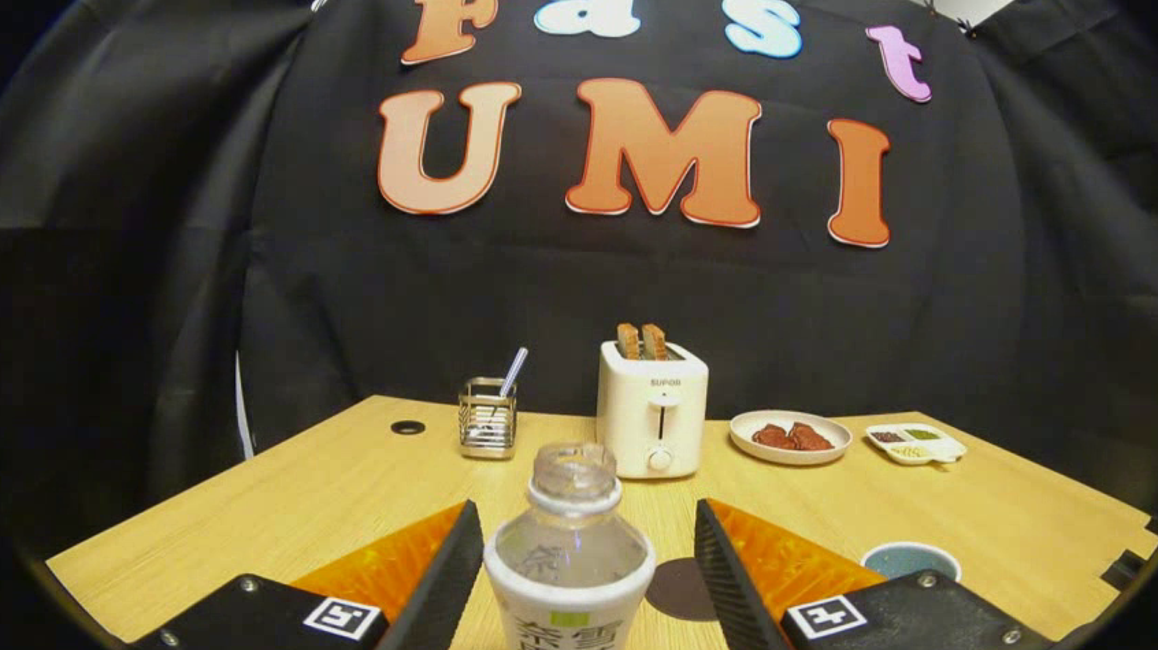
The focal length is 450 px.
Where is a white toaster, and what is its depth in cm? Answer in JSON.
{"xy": [652, 390], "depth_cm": 48.2}
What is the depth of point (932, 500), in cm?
37.9
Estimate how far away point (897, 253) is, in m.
0.755
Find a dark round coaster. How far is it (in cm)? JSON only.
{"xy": [675, 589], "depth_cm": 28.2}
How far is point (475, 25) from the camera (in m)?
0.741
